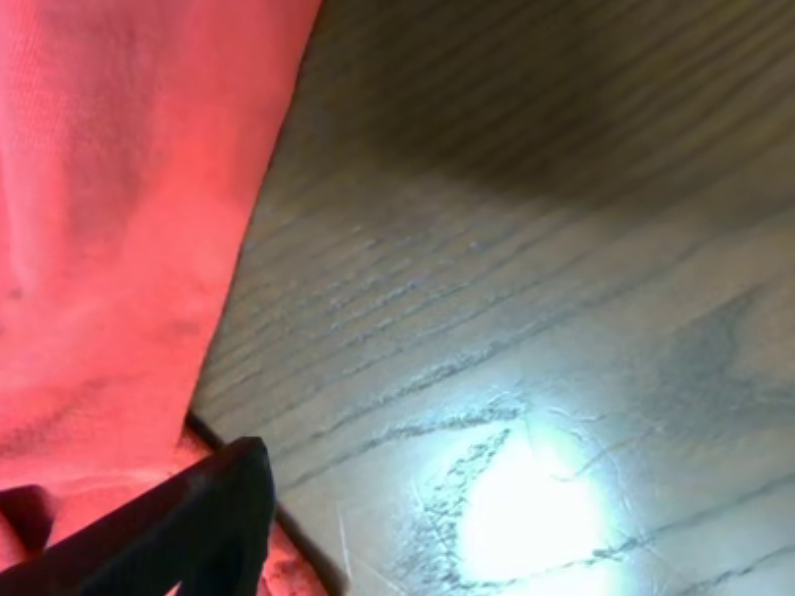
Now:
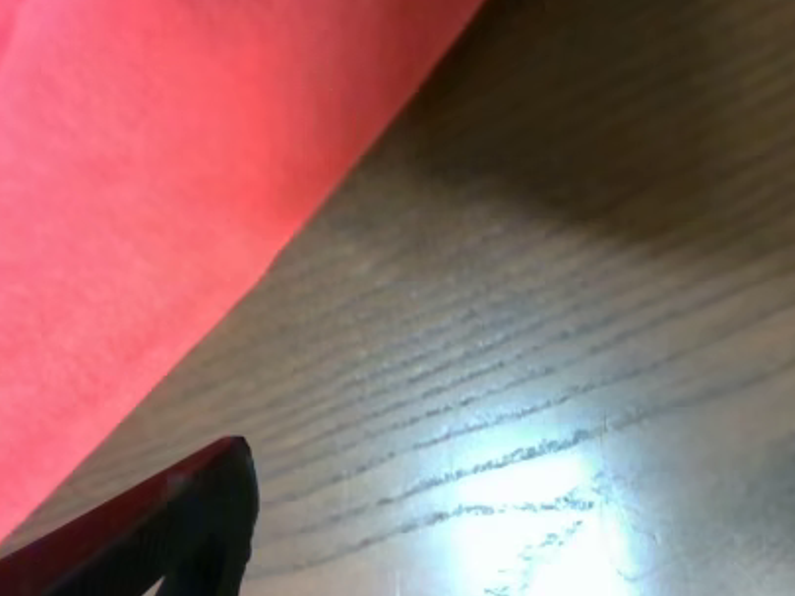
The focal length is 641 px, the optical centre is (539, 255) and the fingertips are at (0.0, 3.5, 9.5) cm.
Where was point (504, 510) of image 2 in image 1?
[433, 428]
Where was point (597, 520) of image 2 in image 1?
[523, 426]
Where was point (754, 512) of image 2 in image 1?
[670, 400]
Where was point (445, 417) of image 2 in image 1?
[365, 346]
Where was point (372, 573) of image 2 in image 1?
[314, 505]
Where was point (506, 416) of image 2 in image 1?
[424, 337]
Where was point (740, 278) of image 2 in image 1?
[630, 178]
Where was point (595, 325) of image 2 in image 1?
[497, 239]
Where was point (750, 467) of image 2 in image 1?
[660, 357]
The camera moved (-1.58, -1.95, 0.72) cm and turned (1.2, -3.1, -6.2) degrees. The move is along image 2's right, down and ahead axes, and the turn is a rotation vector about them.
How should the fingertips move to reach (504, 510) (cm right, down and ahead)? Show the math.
In image 1: (433, 428)
Lens distortion: small
Without the rotation = (433, 428) rotated by (-1.2, 3.1, 6.2) degrees = (449, 430)
Shift in y = 430 - 510 = -80 px
Pixels from centre = 430 - 255 = 175 px
Depth = (focal length · move down - pixels from centre · move ahead) / shift = (641 · (-1.95) - 175 · 0.72) / (-80) = (-1249.95 - 126) / (-80) = -1375.95 / (-80) = 17.2 cm
Right of the camera = (x - centre x) · depth / focal length = (504 - 539) · 17.2 / 641 = -0.9 cm
Down from the camera = (y - centre y) · depth / focal length = (510 - 255) · 17.2 / 641 = 6.8 cm
Offset = (right, down, depth) - fingertips = (-0.9, 6.8, 17.2) - (0.0, 3.5, 9.5) = (-0.9, 3.3, 7.7) cm
Between the fingers? no
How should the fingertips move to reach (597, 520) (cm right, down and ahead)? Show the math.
In image 1: (523, 426)
Lens distortion: small
Without the rotation = (523, 426) rotated by (-1.2, 3.1, 6.2) degrees = (538, 439)
Shift in y = 439 - 520 = -81 px
Pixels from centre = 439 - 255 = 184 px
Depth = (focal length · move down - pixels from centre · move ahead) / shift = (641 · (-1.95) - 184 · 0.72) / (-81) = (-1249.95 - 132.48) / (-81) = -1382.43 / (-81) = 17.1 cm
Right of the camera = (x - centre x) · depth / focal length = (597 - 539) · 17.1 / 641 = 1.5 cm
Down from the camera = (y - centre y) · depth / focal length = (520 - 255) · 17.1 / 641 = 7.1 cm
Offset = (right, down, depth) - fingertips = (1.5, 7.1, 17.1) - (0.0, 3.5, 9.5) = (1.5, 3.6, 7.6) cm
Between the fingers? no
